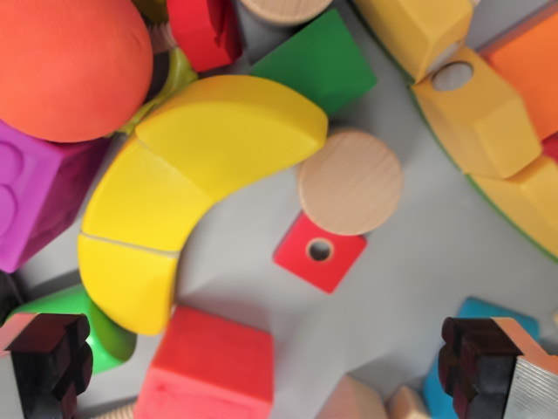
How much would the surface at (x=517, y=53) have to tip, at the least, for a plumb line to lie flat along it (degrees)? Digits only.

88

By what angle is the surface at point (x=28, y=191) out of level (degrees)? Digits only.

6

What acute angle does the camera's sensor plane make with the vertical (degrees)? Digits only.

74

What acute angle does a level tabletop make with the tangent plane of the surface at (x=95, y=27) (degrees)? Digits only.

41

